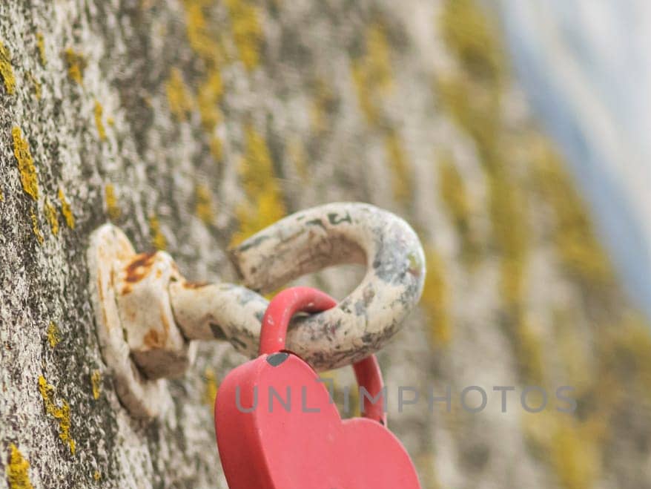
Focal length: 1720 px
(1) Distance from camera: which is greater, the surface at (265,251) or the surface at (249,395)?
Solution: the surface at (265,251)
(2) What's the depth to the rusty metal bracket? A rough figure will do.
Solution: 35 cm
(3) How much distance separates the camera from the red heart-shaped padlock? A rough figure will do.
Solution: 32 cm
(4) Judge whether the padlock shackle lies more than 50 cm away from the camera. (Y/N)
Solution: N
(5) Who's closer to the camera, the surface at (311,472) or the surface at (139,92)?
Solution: the surface at (311,472)
